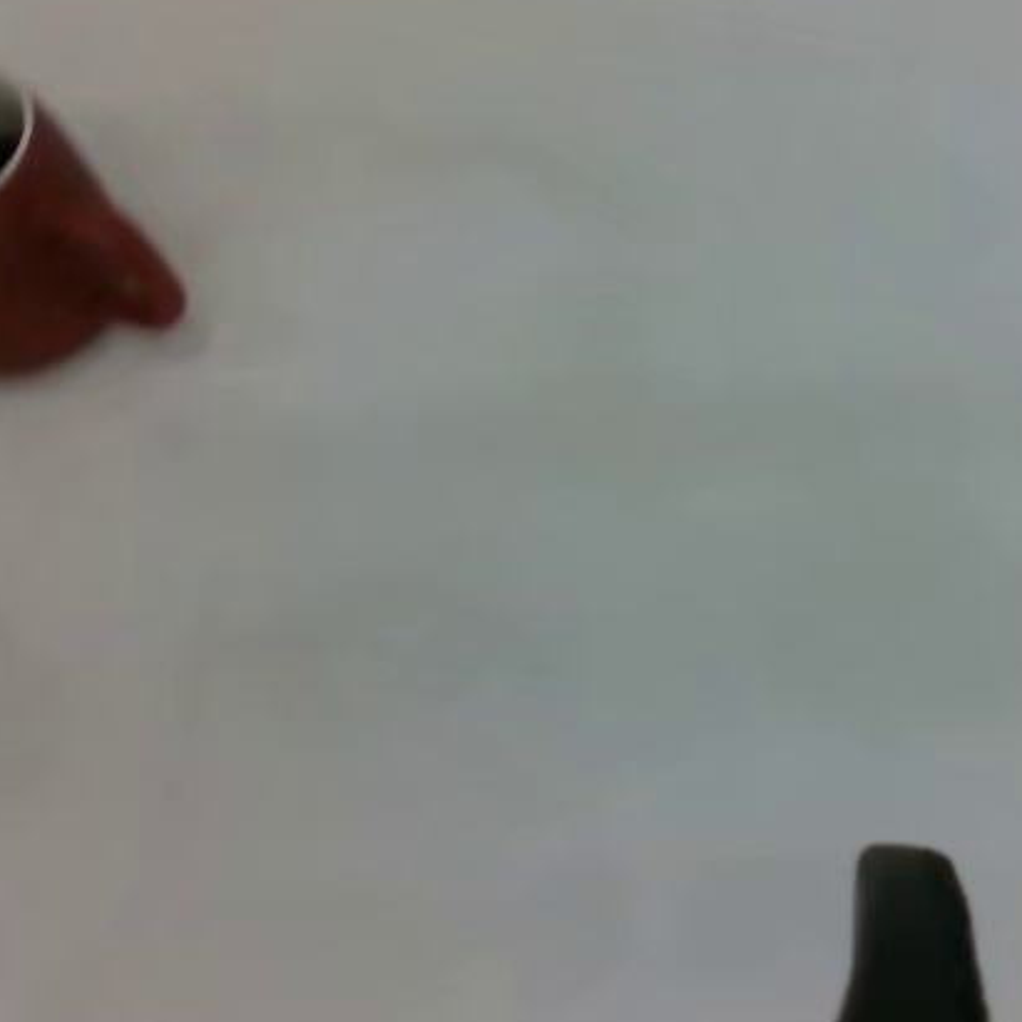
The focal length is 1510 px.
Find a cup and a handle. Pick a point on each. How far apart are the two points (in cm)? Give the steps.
Cup: at (26, 262), depth ≈ 54.8 cm
Handle: at (103, 242), depth ≈ 54.6 cm
Gap in the image plane ≈ 2.9 cm
Depth gap = 54.8 - 54.6 = 0.2 cm
Total distance = √(gap in the image plane² + depth gap²) = √(2.9² + 0.2²) = 2.9 cm
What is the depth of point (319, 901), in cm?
49.2
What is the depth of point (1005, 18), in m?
0.67
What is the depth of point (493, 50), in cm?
66.5
